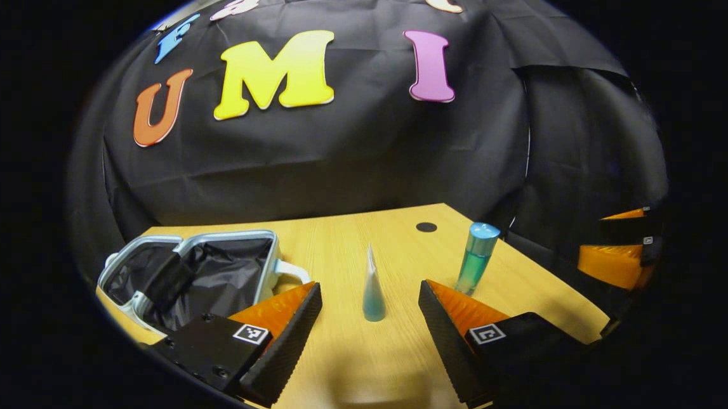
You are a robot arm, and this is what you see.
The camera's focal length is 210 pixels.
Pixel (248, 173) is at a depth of 490 millimetres.
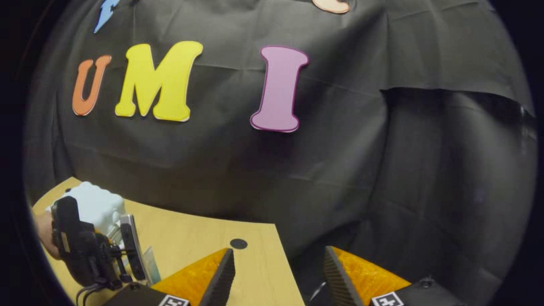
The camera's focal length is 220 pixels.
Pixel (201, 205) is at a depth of 721 millimetres.
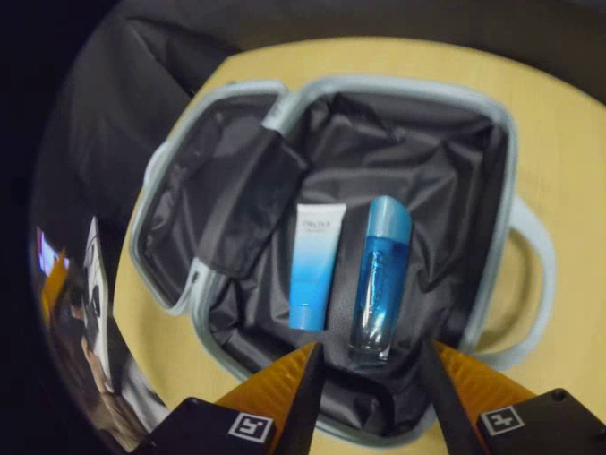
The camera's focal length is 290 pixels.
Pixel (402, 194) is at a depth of 256 millimetres.
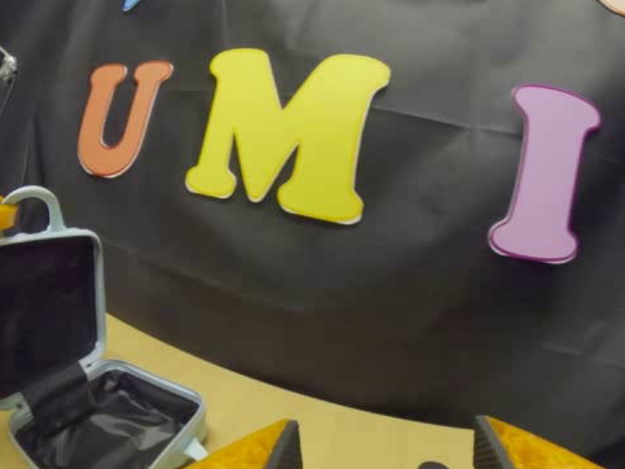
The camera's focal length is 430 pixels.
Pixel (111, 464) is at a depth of 424 millimetres.
